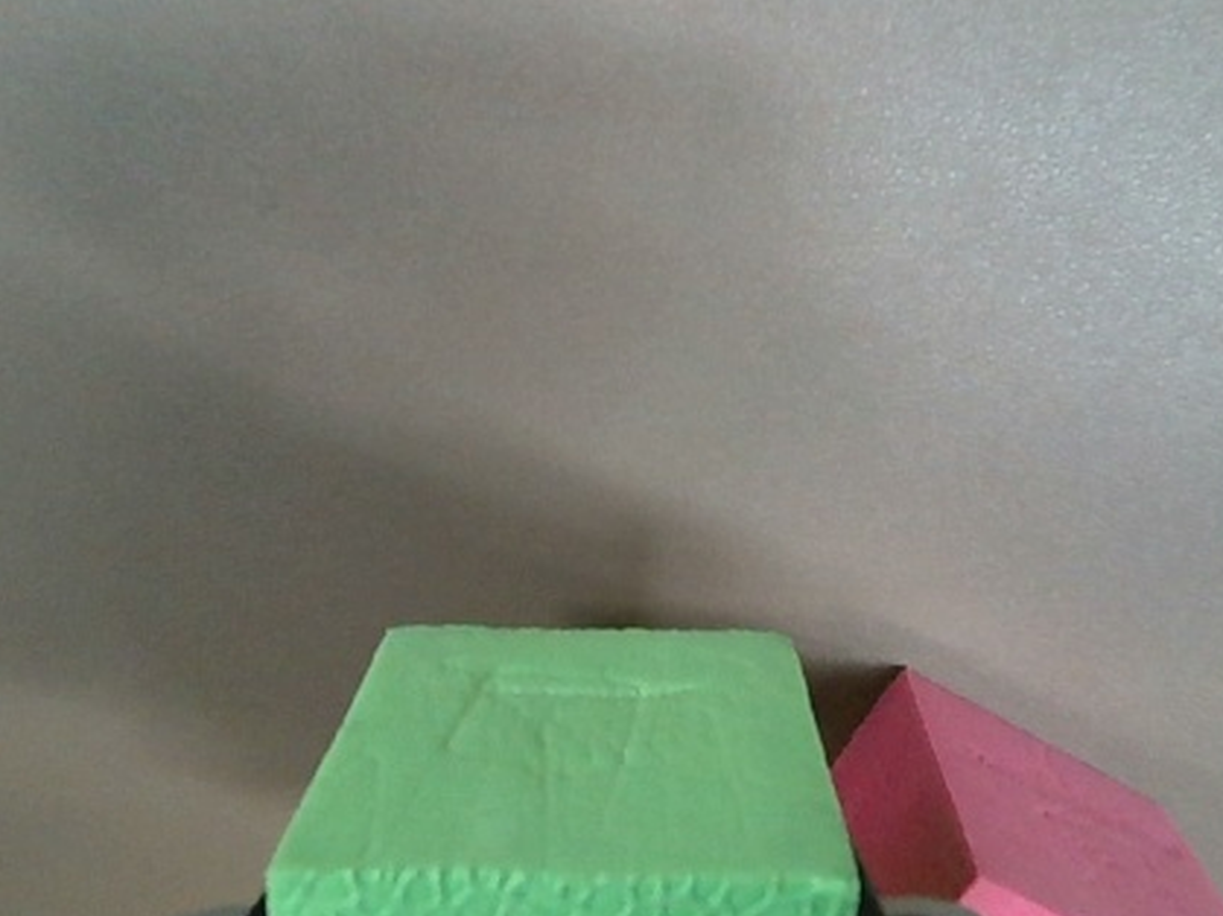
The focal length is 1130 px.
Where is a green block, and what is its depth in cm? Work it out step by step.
Position in the image: (564, 879)
Opposite edges: (269, 871), (853, 867)
Size in pixels = √((853 - 269)² + (871 - 867)²) = 584 px
Real size ≈ 6.2 cm
Depth = focal length × real size / size in pixels = 1130 × 6.2 / 584 = 12.0 cm
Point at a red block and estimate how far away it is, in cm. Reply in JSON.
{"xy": [979, 815], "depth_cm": 17.3}
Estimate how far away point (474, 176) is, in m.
0.19
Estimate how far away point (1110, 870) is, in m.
0.18
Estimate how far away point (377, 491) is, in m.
0.20
